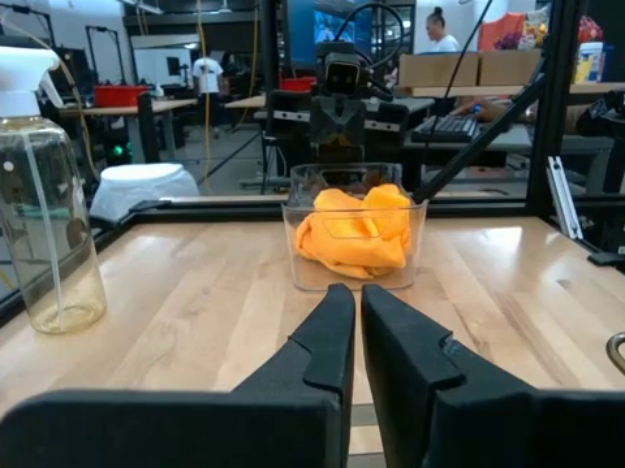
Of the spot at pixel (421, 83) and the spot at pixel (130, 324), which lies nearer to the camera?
The spot at pixel (130, 324).
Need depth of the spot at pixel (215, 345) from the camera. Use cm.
Roughly 41.4 cm.
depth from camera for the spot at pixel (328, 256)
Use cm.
Roughly 53.1 cm.
